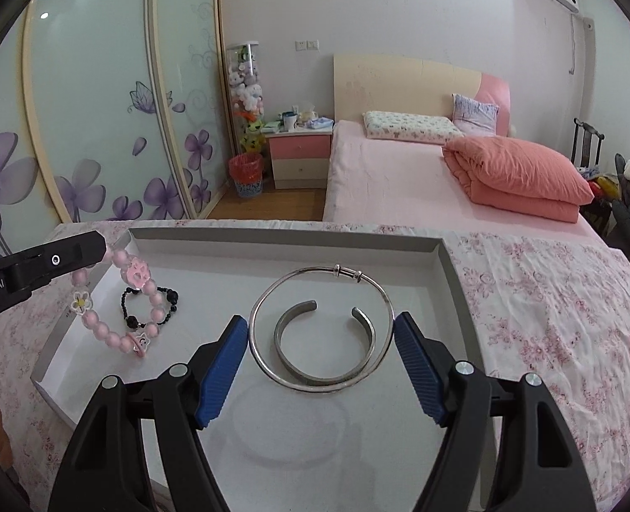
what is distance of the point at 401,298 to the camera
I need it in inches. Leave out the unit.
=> 7.6
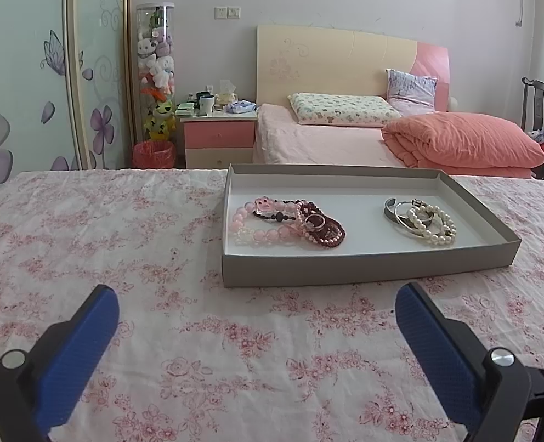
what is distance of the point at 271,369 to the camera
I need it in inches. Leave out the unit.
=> 8.6
